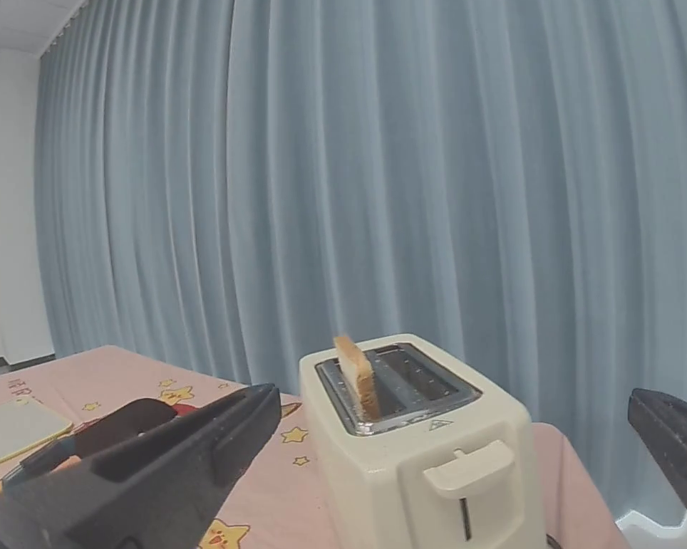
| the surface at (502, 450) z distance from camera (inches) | 7 |
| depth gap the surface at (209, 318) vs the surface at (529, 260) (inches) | 30 |
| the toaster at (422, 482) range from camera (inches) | 8 |
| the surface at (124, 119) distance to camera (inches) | 73 |
